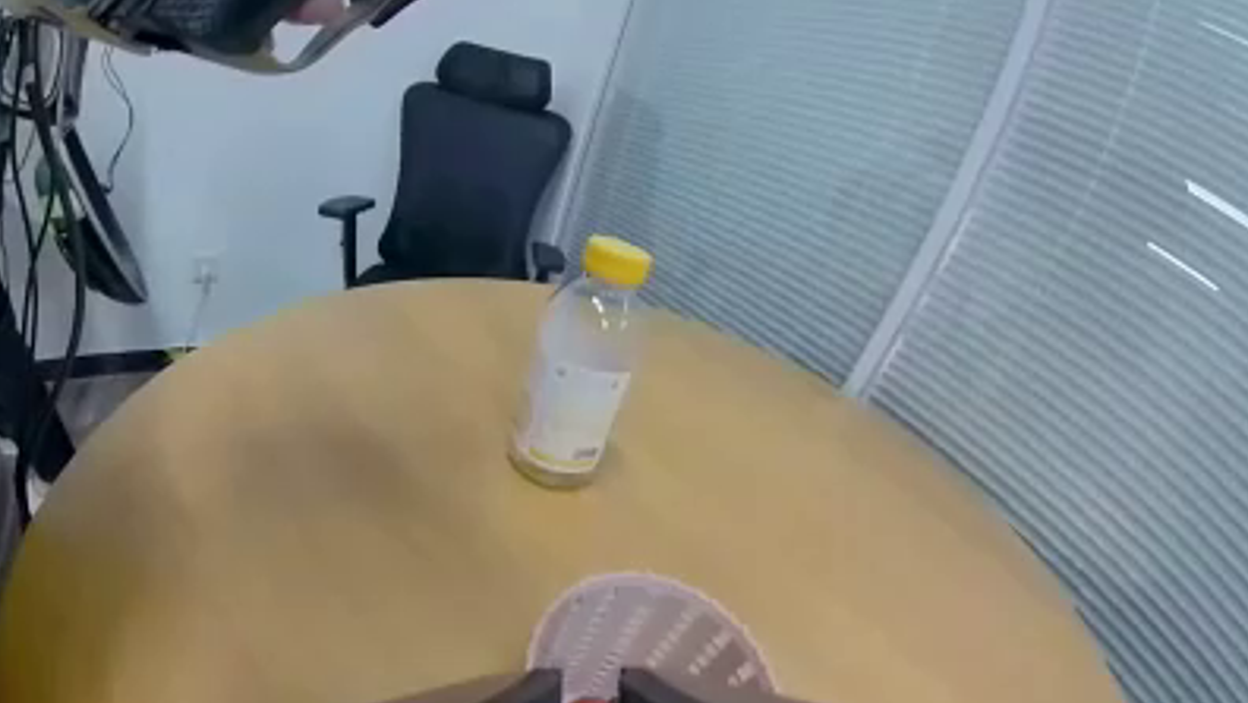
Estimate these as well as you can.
To grasp the bottle, the gripper must open about 6.3 cm.
At its longest, the bottle measures roughly 17.6 cm.
